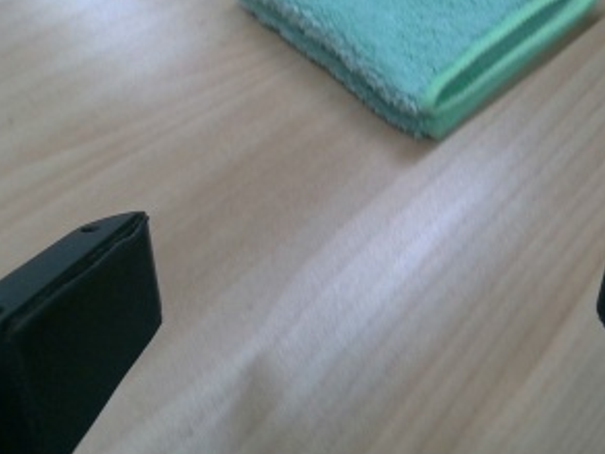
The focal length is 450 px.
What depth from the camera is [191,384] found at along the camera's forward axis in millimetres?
140

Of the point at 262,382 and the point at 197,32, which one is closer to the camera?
the point at 262,382

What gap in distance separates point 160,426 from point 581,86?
8.02 inches

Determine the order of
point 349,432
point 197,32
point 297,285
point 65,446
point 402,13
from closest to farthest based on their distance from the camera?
point 65,446, point 349,432, point 297,285, point 402,13, point 197,32

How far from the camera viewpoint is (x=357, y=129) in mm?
179

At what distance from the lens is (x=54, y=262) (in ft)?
0.230

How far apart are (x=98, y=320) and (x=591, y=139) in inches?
7.09

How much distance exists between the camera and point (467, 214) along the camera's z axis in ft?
0.514

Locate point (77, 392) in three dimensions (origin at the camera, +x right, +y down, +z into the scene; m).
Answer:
(-0.032, 0.024, 0.067)

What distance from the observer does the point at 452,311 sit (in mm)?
141

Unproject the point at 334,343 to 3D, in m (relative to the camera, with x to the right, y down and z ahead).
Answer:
(0.010, 0.037, 0.141)

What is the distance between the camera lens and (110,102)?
0.650 ft

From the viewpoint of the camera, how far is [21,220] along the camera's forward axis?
0.174 m

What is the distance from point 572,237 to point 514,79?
76mm

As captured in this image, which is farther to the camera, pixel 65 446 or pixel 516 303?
pixel 516 303

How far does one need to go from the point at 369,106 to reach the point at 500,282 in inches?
3.39

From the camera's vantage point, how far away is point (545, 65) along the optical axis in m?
0.187

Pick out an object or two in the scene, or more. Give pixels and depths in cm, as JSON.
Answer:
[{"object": "green cloth", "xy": [429, 38], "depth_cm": 17.1}]
